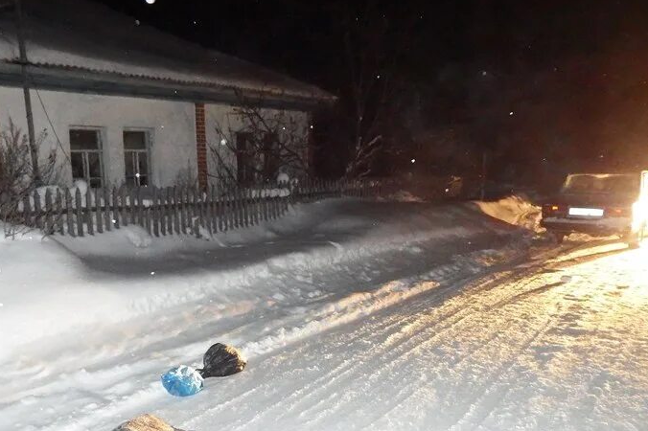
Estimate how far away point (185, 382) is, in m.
4.992
